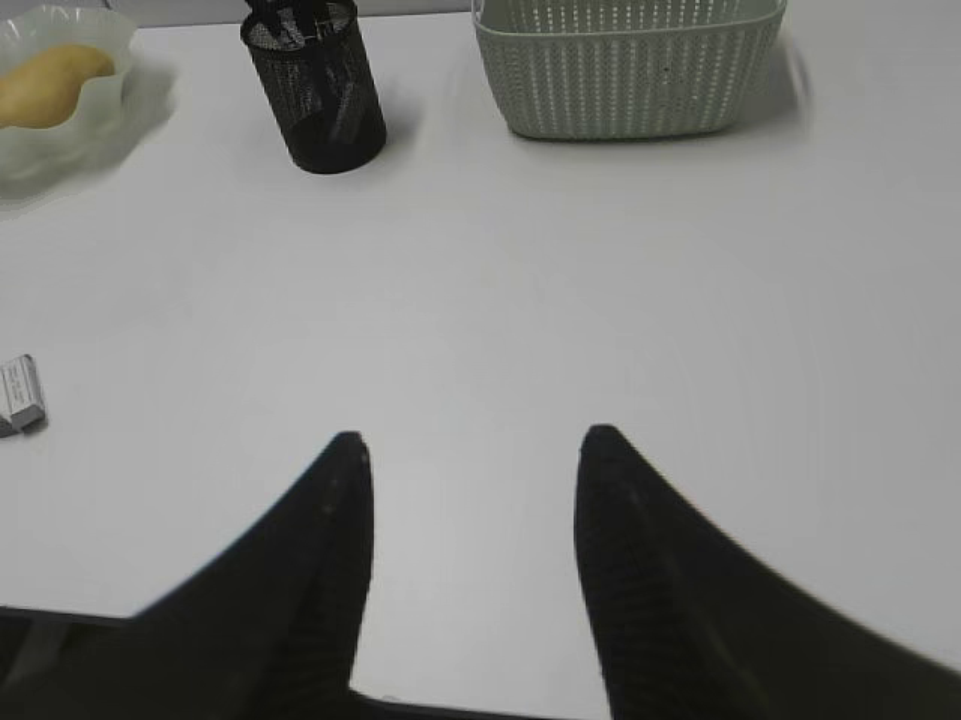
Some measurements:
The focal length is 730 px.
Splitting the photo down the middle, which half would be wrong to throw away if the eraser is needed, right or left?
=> Left.
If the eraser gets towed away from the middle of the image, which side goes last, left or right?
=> Right.
